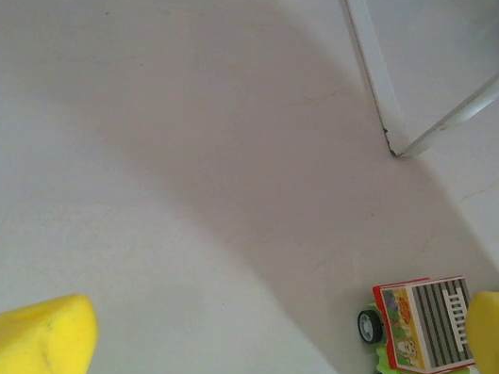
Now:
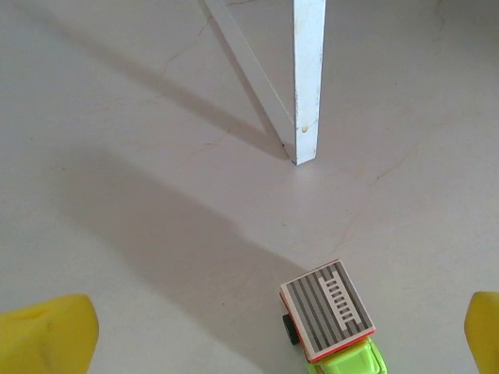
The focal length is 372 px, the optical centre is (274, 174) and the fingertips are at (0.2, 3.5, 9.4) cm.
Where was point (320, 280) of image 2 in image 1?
[444, 292]
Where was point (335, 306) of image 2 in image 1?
[455, 324]
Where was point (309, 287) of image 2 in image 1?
[433, 297]
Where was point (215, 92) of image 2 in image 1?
[325, 45]
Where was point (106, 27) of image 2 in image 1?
out of view
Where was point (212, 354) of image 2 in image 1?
[281, 331]
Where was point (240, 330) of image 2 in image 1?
[312, 311]
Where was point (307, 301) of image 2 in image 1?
[429, 311]
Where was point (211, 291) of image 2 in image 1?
[290, 262]
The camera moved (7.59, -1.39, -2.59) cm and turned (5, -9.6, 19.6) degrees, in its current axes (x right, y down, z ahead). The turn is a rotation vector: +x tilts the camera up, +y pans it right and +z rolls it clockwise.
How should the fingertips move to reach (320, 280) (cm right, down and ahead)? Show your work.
In image 1: (444, 292)
Lens distortion: small
With the camera's turn undone = (444, 292) rotated by (-5, 9.6, -19.6) degrees = (573, 258)
Disparity in x = 573 − 320 = 253 px
Pixels from centre = 573 − 274 = 299 px
Depth = (focal length × move right − pixels from centre × move ahead) ÷ disparity = (372 × 7.59 − 299 × (-2.59)) ÷ 253 = (2823.48 − (-774.41)) ÷ 253 = 3597.89 ÷ 253 = 14.2 cm
Right of the camera = (x − centre x) × depth ÷ focal length = (320 − 274) × 14.2 ÷ 372 = 1.8 cm
Down from the camera = (y − centre y) × depth ÷ focal length = (280 − 174) × 14.2 ÷ 372 = 4.0 cm
Offset = (right, down, depth) − fingertips = (1.8, 4.0, 14.2) − (0.2, 3.5, 9.4) = (1.6, 0.5, 4.8) cm
Is that point where the fingertips would close? no
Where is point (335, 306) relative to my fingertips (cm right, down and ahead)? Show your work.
In image 1: (455, 324)
Lens distortion: small
With the camera's turn undone = (455, 324) rotated by (-5, 9.6, -19.6) degrees = (602, 290)
Disparity in x = 602 − 335 = 267 px
Pixels from centre = 602 − 274 = 328 px
Depth = (focal length × move right − pixels from centre × move ahead) ÷ disparity = (372 × 7.59 − 328 × (-2.59)) ÷ 267 = (2823.48 − (-849.52)) ÷ 267 = 3673 ÷ 267 = 13.8 cm
Right of the camera = (x − centre x) × depth ÷ focal length = (335 − 274) × 13.8 ÷ 372 = 2.3 cm
Down from the camera = (y − centre y) × depth ÷ focal length = (306 − 174) × 13.8 ÷ 372 = 4.9 cm
Offset = (right, down, depth) − fingertips = (2.3, 4.9, 13.8) − (0.2, 3.5, 9.4) = (2.1, 1.4, 4.4) cm
Is that point where the fingertips would close? no
